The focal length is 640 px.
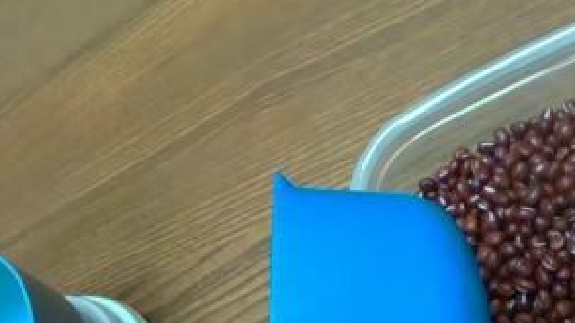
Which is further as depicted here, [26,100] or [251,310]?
[26,100]

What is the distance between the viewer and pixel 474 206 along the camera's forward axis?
0.253m

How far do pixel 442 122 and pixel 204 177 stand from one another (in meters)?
0.198

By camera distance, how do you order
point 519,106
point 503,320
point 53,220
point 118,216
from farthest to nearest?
point 53,220
point 118,216
point 519,106
point 503,320

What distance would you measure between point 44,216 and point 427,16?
1.062 ft

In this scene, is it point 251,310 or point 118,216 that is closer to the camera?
point 251,310

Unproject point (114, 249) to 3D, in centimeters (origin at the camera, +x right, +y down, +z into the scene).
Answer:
(-11.8, 6.0, 43.3)

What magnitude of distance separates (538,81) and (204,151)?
238 mm

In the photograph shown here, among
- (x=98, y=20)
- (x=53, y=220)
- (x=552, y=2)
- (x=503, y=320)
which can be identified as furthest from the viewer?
(x=98, y=20)

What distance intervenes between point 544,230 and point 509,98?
0.055m

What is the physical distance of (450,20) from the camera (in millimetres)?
363

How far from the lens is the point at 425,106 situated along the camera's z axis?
25.6cm

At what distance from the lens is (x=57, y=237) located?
473 millimetres

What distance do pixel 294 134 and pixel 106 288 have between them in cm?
16.3

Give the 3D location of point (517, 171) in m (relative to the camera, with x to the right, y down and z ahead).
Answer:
(0.090, 0.004, 0.246)

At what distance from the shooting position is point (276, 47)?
1.420 feet

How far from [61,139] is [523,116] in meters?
0.391

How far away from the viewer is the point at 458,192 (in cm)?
26.0

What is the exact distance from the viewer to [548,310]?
0.725 feet

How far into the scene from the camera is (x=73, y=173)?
1.635 feet

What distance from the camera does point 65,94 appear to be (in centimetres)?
55.3

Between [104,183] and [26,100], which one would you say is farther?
[26,100]

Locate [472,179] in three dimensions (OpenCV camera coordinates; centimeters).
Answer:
(7.6, 0.7, 26.1)
